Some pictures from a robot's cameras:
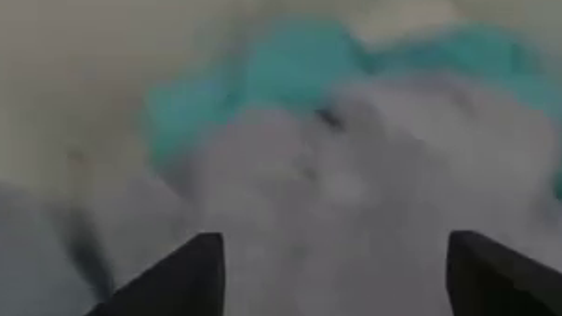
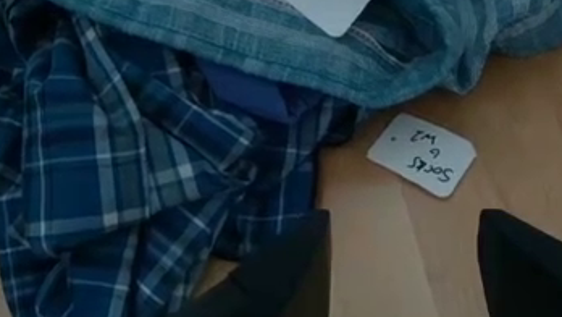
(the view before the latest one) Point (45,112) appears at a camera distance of 34 centimetres.
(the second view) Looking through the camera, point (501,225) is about 9 centimetres away.
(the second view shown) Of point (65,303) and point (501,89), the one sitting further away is point (501,89).
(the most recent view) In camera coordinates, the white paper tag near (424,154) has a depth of 32 centimetres.
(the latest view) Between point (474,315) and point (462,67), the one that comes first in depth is point (474,315).
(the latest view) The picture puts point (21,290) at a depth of 31 centimetres.
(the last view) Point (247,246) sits 30 centimetres from the camera.
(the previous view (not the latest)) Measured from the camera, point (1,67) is 30 centimetres away.
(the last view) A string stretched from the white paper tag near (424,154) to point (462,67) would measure 6 centimetres.
